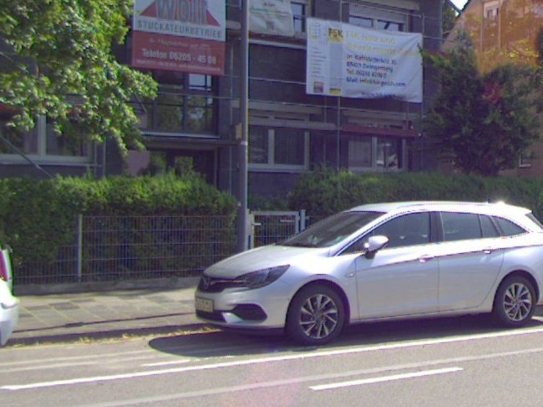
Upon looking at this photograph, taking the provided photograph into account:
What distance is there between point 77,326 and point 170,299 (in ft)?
6.31

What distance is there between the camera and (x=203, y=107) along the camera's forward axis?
20.5 meters

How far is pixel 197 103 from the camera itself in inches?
812

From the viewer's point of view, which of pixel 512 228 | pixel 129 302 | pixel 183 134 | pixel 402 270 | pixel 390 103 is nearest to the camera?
pixel 402 270

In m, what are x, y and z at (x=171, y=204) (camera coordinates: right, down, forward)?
(-1.50, 0.01, 13.35)

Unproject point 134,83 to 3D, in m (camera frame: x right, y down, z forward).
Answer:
(-1.92, -1.67, 12.53)

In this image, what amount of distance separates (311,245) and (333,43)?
11875mm

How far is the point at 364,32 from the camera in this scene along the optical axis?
2045cm

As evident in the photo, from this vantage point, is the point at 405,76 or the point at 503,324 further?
the point at 405,76

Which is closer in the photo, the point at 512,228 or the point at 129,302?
the point at 512,228

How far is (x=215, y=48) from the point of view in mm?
18635

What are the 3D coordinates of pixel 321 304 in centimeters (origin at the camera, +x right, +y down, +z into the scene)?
(53, 101, 866)

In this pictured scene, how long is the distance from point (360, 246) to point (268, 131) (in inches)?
467

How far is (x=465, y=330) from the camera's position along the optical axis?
8.98 metres

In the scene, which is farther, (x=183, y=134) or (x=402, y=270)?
(x=183, y=134)

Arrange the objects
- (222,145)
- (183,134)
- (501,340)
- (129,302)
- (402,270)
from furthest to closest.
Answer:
(222,145)
(183,134)
(129,302)
(402,270)
(501,340)

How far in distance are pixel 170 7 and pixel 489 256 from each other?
1077cm

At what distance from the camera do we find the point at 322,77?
1981 centimetres

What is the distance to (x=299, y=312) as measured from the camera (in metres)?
8.67

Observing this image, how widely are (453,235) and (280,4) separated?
36.7 ft

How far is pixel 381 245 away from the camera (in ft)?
29.7

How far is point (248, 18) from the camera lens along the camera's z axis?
18.9 m

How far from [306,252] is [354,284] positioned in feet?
2.03
